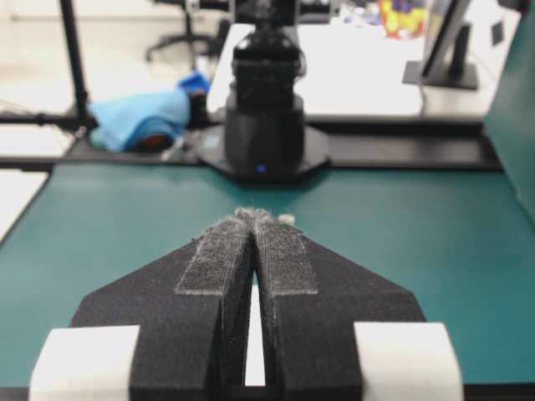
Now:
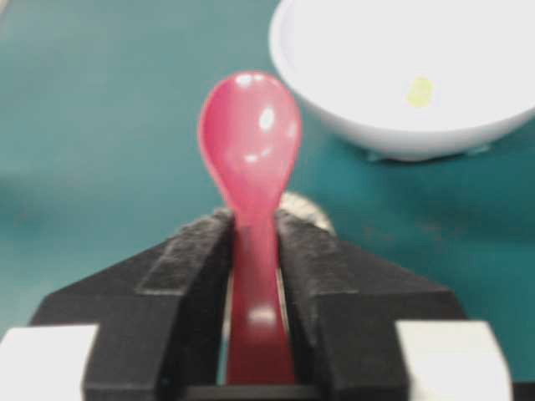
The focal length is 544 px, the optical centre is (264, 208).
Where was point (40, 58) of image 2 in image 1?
[16, 312]
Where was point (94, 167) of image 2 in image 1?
out of view
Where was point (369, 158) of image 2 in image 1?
out of view
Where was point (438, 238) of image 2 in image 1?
out of view
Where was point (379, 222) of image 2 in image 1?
out of view
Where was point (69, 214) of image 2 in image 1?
out of view
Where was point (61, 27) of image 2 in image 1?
[38, 288]
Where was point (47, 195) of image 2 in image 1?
out of view
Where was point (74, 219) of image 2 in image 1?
out of view
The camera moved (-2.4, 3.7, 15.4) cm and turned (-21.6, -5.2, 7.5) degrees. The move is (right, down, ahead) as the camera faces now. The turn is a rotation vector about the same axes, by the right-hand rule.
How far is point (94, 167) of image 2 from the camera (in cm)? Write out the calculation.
Match in image 1: out of view, so can't triangulate
Estimated depth ≈ 33.4 cm
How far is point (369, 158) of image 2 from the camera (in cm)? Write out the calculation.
Match in image 1: out of view, so can't triangulate
Estimated depth ≈ 30.4 cm
